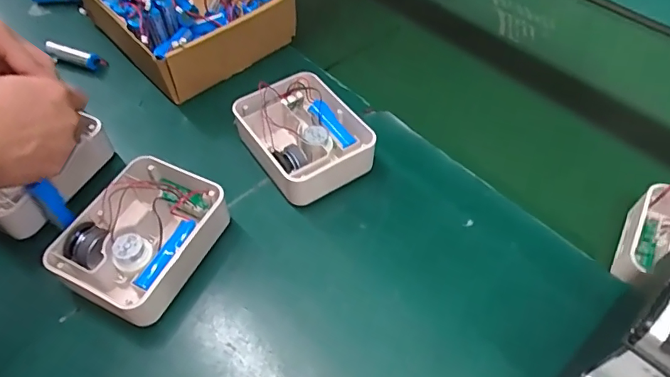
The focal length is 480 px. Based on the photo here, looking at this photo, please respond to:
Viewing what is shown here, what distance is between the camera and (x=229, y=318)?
387 mm

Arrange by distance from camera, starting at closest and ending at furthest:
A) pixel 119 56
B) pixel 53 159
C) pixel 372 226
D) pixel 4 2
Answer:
pixel 53 159, pixel 372 226, pixel 119 56, pixel 4 2

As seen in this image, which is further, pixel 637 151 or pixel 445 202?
pixel 637 151

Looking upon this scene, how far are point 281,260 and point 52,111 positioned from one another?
0.697 feet

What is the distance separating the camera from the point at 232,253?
0.42 meters

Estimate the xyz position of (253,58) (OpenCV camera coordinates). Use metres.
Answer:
(-0.098, -0.157, 0.574)

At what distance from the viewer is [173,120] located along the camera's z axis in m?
0.54

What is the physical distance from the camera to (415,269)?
42.7cm

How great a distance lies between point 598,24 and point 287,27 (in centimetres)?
46.7

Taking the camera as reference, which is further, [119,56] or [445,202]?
[119,56]

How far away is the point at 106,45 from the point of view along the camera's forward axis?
1.919ft

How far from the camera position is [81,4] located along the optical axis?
59.7 centimetres

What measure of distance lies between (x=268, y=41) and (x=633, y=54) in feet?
1.76

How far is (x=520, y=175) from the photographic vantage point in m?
0.57

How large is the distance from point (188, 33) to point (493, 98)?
14.77 inches

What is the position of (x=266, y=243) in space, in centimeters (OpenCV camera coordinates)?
(-6.2, 4.9, 42.7)

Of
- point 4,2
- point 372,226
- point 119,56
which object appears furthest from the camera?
point 4,2

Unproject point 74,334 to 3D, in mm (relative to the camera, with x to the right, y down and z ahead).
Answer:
(-212, 119, 385)

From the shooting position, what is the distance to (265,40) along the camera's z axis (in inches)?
22.44

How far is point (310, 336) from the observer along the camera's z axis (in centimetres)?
38.3

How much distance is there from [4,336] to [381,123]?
0.39m

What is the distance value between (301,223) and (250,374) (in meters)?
0.14

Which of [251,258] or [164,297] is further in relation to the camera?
[251,258]
